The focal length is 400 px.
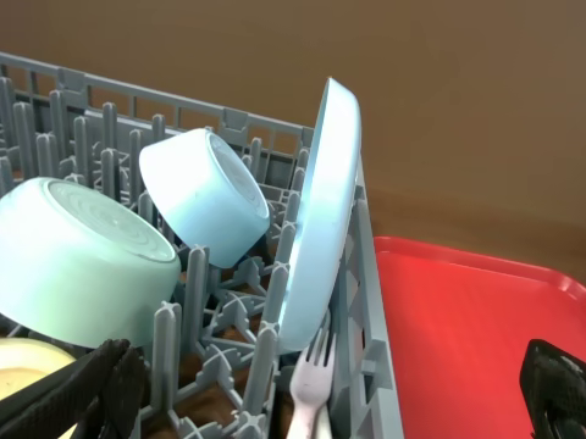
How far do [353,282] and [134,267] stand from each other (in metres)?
0.15

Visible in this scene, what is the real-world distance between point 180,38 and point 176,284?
0.41 meters

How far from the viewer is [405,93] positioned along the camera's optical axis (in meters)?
0.56

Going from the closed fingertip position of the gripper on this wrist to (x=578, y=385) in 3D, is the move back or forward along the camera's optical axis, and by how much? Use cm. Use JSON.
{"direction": "back", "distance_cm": 2.6}

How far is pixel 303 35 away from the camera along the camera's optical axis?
53.1 cm

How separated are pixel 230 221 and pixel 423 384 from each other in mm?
197

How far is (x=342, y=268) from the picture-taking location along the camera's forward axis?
0.32 meters

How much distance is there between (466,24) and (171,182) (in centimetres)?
45.7

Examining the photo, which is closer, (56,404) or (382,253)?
(56,404)

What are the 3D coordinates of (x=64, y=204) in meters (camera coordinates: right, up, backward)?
(-0.118, 0.008, -0.217)

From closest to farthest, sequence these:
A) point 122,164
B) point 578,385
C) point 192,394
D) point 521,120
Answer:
point 578,385 < point 192,394 < point 122,164 < point 521,120

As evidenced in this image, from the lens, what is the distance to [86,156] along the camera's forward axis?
0.41m

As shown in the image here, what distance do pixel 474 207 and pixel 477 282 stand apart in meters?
0.22

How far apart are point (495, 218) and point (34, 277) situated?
0.61 metres

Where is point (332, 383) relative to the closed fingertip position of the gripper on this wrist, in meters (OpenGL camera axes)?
(0.017, -0.070, -0.155)

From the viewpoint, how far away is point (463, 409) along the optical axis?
0.953 feet

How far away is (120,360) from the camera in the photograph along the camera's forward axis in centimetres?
9.1

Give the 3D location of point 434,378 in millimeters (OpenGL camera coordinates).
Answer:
(115, -130, -311)

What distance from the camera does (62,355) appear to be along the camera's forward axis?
195mm

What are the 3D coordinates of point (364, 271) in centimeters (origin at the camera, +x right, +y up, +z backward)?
(4.7, -3.4, -25.4)

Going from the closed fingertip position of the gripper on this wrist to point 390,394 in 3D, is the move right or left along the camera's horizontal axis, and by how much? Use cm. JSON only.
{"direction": "right", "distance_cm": 3.5}

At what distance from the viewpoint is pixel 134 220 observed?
0.28m

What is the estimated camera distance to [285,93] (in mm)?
572

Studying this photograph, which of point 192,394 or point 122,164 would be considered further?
point 122,164

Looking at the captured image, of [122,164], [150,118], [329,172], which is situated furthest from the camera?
[150,118]

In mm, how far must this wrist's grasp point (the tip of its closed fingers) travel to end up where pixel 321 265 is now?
97

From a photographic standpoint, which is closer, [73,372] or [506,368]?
[73,372]
